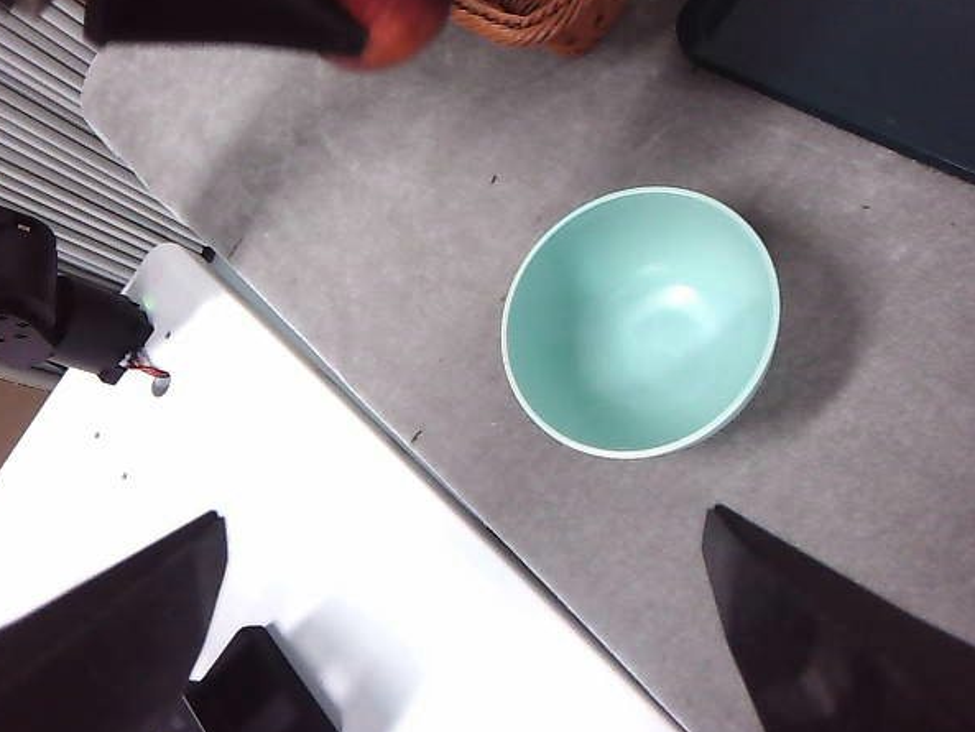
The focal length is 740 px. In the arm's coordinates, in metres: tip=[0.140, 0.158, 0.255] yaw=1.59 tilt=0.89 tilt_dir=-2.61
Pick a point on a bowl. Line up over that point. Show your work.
Bowl: at (640, 319)
Where the gripper would land: (755, 605)
Gap right in the picture ≈ -0.034 m
Gap up in the picture ≈ 0.134 m
Picture right, in the arm's axes = (cos(yaw), sin(yaw)) = (cos(1.59), sin(1.59)) = (-0.019, 1.000)
Picture up, in the arm's axes = (-sin(yaw), cos(yaw)) = (-1.000, -0.019)
Move = gap right × picture right + gap up × picture up = -0.034 × (-0.019, 1.000) + 0.134 × (-1.000, -0.019) = (-0.133, -0.037) m
Goal = tip + move = (0.140, 0.158) + (-0.133, -0.037) = (0.007, 0.121) m
Length of the move = √((-0.133)² + (-0.037)²) = 0.138 m
Lined up before moving (within 0.02 m)? 0.138 ≥ 0.02, so no
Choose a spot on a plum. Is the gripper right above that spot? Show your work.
Plum: at (393, 4)
Where the gripper would land: (755, 605)
Gap right in the picture ≈ -0.035 m
Gap up in the picture ≈ 0.149 m
Picture right, in the arm's axes = (cos(yaw), sin(yaw)) = (cos(1.59), sin(1.59)) = (-0.019, 1.000)
Picture up, in the arm's axes = (-sin(yaw), cos(yaw)) = (-1.000, -0.019)
Move = gap right × picture right + gap up × picture up = -0.035 × (-0.019, 1.000) + 0.149 × (-1.000, -0.019) = (-0.148, -0.038) m
Goal = tip + move = (0.140, 0.158) + (-0.148, -0.038) = (-0.008, 0.120) m
Length of the move = √((-0.148)² + (-0.038)²) = 0.153 m
Lined up (within 0.02 m)? 0.153 ≥ 0.02, so no
